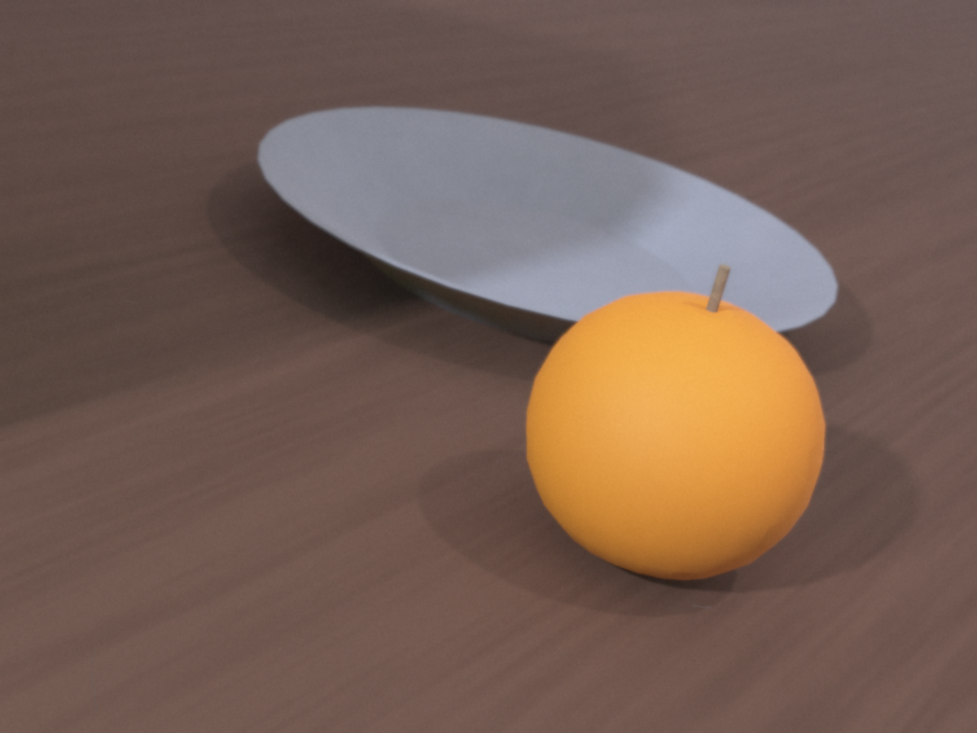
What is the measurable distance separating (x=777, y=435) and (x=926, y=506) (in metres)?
0.113

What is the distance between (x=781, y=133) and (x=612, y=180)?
217 millimetres

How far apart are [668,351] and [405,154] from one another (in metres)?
0.248

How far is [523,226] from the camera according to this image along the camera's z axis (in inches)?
21.64

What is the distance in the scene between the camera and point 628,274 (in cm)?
52.9

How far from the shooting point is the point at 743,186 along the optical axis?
674 mm

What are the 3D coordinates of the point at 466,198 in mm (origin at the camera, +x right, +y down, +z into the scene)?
(-8, -58, 562)

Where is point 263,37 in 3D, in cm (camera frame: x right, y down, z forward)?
(-9.9, -14.4, 71.7)

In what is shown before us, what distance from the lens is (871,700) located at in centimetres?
33.6

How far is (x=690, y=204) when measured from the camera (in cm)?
57.4

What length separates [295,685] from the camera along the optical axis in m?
0.296

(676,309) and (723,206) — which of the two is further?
(723,206)

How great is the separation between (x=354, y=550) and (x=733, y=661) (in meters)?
0.082

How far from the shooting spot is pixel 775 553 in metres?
0.385

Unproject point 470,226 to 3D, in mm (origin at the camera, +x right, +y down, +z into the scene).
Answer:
(-6, -46, 537)

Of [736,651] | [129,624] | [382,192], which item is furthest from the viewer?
[382,192]

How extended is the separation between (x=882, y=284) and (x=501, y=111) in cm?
18.6

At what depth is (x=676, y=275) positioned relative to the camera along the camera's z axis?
53.9 centimetres

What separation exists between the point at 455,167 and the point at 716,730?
298 mm

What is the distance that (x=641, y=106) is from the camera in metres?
0.761

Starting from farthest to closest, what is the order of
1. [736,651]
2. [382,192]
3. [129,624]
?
[382,192]
[736,651]
[129,624]

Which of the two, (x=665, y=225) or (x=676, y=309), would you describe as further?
(x=665, y=225)
